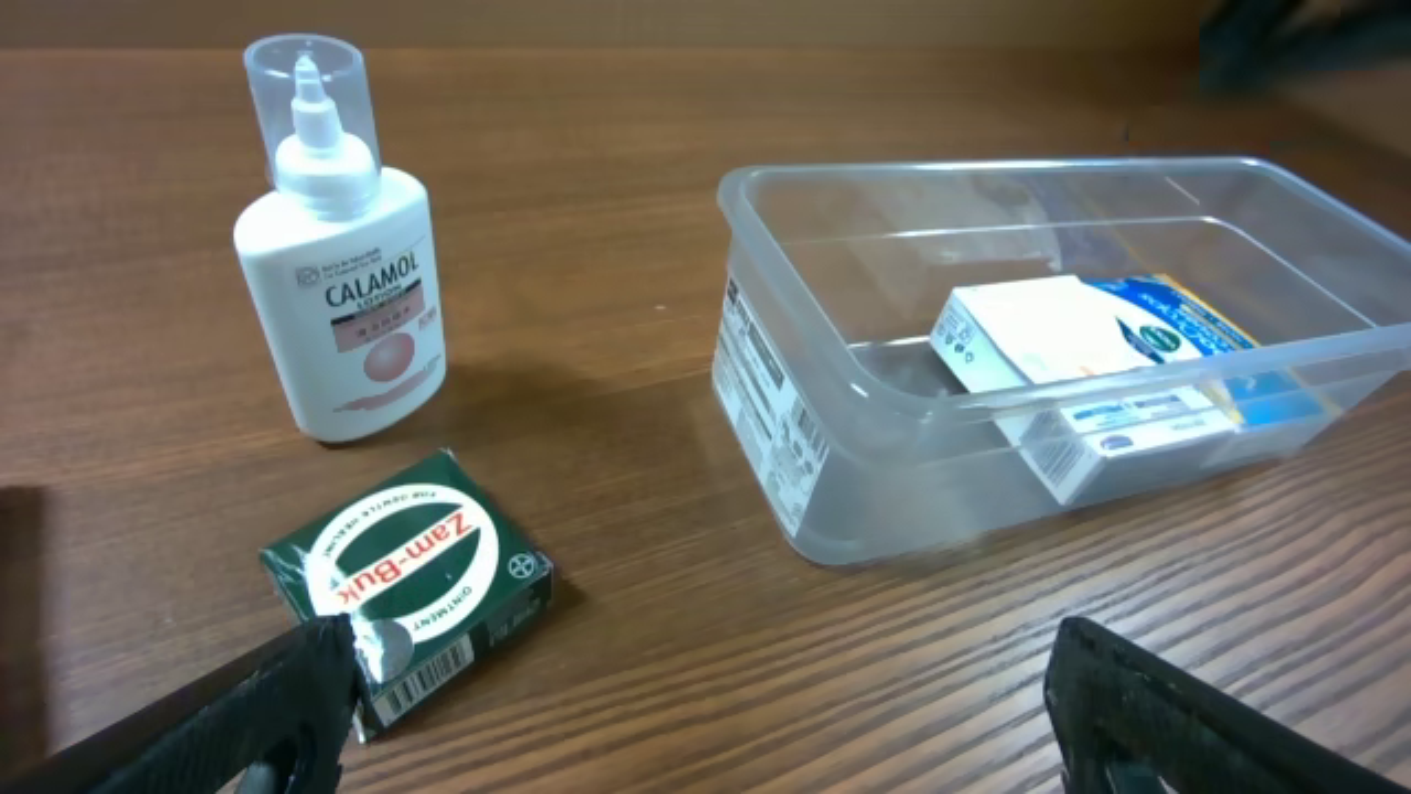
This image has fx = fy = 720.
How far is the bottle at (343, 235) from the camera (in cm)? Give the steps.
True size ≈ 5.8 cm
Edges: (235, 247), (430, 226)
Size in the image = √((430 - 235)² + (247 - 226)²) = 196 px
Distance = focal length × true size / size in the image = 720 × 5.8 / 196 = 21.3 cm
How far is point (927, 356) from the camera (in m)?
0.364
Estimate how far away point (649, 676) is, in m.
0.229
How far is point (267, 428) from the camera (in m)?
0.272
